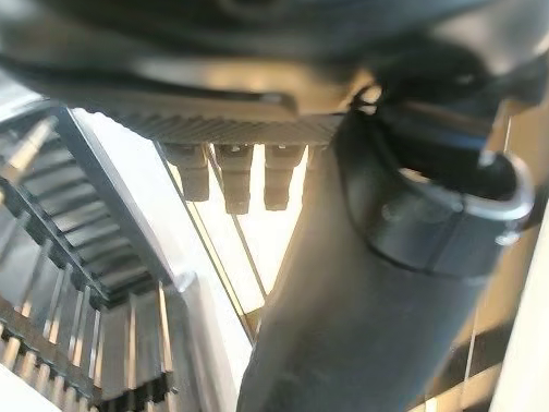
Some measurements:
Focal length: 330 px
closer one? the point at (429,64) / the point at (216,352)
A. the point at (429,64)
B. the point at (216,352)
A

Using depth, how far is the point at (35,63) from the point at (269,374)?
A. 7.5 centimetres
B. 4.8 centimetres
A

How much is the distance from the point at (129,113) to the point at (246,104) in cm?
2.6 centimetres

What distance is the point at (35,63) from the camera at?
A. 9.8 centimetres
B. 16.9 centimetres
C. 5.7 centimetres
C

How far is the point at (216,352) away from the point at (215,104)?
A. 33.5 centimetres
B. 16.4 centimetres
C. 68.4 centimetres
A

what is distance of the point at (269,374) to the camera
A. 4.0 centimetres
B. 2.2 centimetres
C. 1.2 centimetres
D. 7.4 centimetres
D

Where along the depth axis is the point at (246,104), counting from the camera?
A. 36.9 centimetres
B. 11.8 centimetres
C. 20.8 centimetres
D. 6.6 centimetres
D

